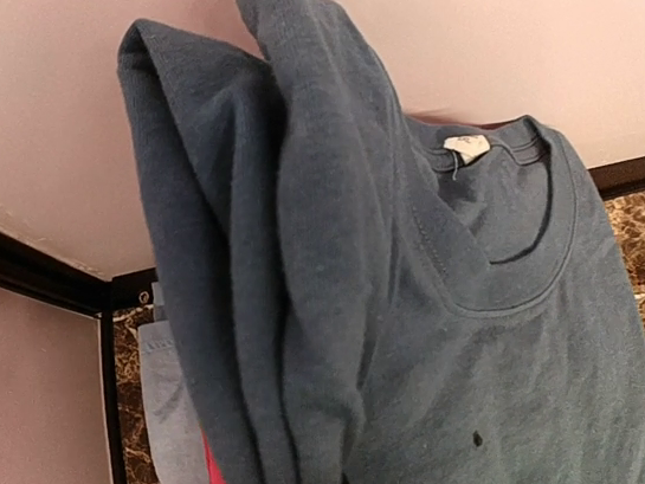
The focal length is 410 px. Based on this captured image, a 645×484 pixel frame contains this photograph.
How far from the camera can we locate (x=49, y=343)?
0.939 ft

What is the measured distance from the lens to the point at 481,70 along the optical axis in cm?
17.6

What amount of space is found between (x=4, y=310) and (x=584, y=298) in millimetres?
431

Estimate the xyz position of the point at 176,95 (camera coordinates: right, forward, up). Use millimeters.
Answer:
(-37, 96, 38)

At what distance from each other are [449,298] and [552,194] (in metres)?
0.110

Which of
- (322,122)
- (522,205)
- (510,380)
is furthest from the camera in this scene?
(522,205)

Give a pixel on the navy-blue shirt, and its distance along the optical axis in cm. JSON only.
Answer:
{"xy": [456, 346], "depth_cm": 22.0}

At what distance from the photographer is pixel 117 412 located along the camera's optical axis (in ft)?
0.944

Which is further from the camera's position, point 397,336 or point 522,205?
point 522,205

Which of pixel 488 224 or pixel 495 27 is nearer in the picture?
pixel 495 27

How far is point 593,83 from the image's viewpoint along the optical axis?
7.50 inches

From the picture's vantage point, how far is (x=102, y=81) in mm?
141

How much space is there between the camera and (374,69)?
0.504 ft

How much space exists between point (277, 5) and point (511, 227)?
20.8cm

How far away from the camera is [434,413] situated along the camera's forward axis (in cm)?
20.5

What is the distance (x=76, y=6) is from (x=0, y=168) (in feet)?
0.392

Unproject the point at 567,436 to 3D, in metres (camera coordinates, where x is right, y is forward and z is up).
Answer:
(0.166, 0.217, -0.128)

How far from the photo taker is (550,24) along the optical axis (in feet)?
0.489
